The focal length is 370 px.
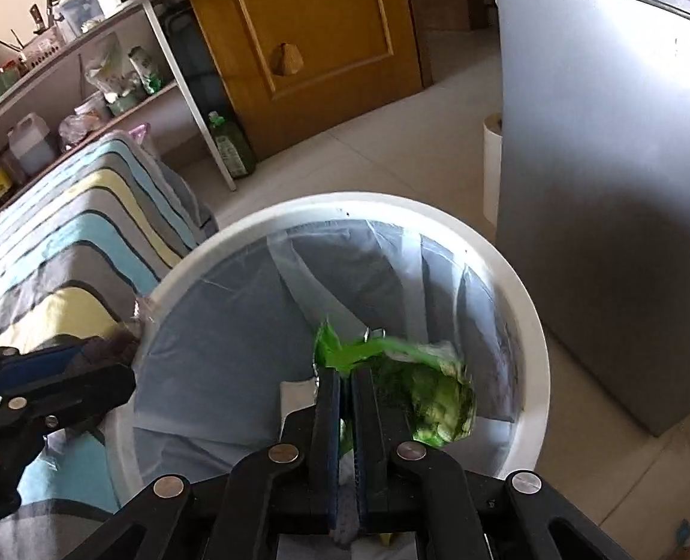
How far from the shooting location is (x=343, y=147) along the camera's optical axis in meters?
1.21

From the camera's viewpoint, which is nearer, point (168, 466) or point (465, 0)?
point (168, 466)

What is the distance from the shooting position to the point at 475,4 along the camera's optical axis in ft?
6.44

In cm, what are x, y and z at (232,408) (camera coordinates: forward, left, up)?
(26.5, 8.7, -10.0)

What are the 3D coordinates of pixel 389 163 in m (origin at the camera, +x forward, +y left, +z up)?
(1.093, -0.138, 0.357)

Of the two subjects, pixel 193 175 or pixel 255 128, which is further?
pixel 193 175

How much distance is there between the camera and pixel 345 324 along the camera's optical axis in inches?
11.89

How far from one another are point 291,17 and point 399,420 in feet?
4.22

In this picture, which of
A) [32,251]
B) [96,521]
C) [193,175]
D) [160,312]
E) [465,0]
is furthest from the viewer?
[465,0]

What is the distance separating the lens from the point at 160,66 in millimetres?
1059

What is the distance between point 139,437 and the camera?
0.585 feet

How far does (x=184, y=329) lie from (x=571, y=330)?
0.57 meters

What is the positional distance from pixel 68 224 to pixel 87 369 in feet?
0.77

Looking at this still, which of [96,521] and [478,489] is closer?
[478,489]

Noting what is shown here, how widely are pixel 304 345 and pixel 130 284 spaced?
0.16 metres

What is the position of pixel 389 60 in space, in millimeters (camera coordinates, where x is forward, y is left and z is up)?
(1246, -176, 854)

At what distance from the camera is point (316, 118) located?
1270 mm

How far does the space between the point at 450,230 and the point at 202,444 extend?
213mm

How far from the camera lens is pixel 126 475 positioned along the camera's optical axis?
0.15 metres

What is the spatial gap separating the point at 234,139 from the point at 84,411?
1.17m

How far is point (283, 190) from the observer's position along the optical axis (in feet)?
3.66

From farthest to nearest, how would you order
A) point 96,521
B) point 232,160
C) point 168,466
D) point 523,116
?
point 232,160, point 523,116, point 168,466, point 96,521

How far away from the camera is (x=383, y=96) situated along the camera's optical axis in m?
1.33
